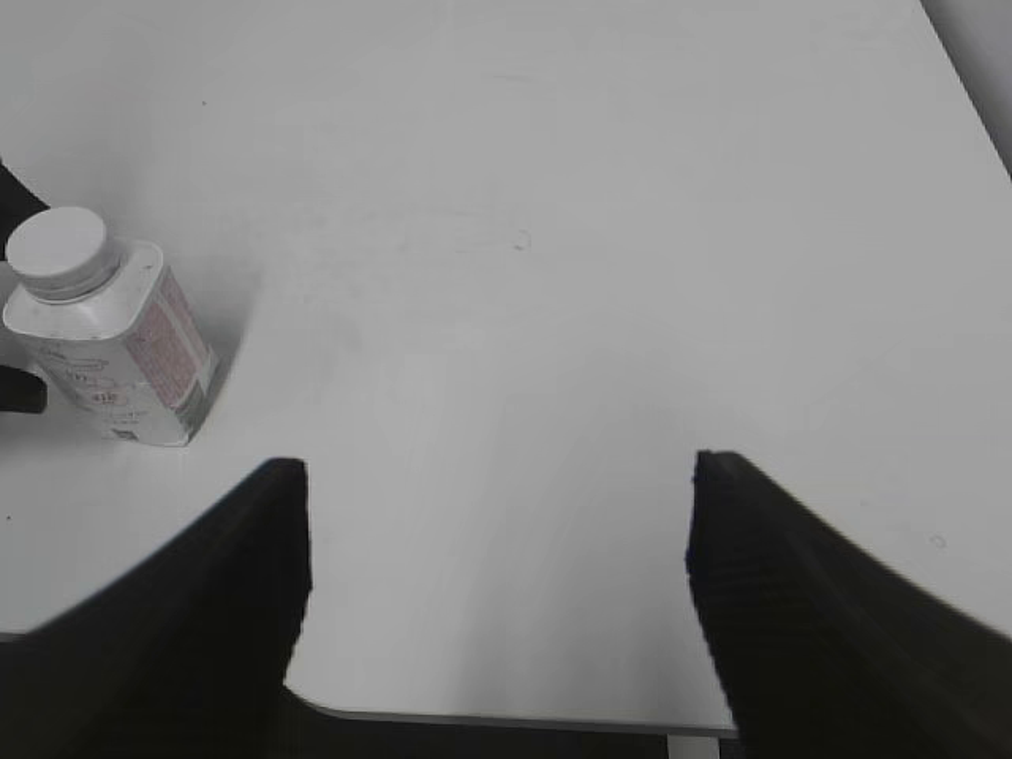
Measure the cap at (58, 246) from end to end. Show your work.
Actual size ≈ 3.8 cm
Edge pixels: (41, 213), (83, 293)
Size in the image = sqrt((83 - 41)^2 + (293 - 213)^2) = 90 px
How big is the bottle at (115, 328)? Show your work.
Actual size ≈ 12.5 cm
Edge pixels: (28, 220), (196, 427)
Size in the image = sqrt((196 - 28)^2 + (427 - 220)^2) = 267 px
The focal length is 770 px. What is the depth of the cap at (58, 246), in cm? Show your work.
Distance from the camera = focal length * actual size / size in the image = 770 * 3.8 / 90 = 32.5 cm
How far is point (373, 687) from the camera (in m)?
0.33
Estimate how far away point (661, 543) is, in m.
0.36
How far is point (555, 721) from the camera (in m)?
0.32
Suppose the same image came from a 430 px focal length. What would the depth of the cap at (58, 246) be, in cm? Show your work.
Distance from the camera = focal length * actual size / size in the image = 430 * 3.8 / 90 = 18.2 cm
